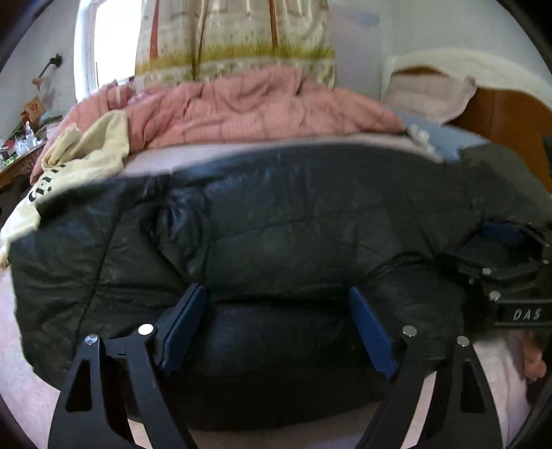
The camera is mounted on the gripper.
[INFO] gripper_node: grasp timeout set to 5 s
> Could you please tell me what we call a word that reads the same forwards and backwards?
A palindrome
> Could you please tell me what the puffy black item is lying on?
On a bed
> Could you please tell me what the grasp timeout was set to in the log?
The grasp timeout was set to 5 s.
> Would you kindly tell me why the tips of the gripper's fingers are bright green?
The tips of the gripper's fingers are actually blue, not green.
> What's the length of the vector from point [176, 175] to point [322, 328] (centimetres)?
Roughly 15.5 cm
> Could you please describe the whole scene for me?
A large, puffy black item lies across a bed, with a gripper in front of it. Behind it are some crumpled pink bedding and a pale yellow cloth. A curtain hangs in the background, and part of a wooden headboard shows on the right.
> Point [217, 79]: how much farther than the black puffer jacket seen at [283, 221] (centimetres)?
Roughly 49.1 cm
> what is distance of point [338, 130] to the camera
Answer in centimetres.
Roughly 53.2 cm
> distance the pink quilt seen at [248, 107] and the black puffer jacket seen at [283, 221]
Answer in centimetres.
Roughly 61.4 cm
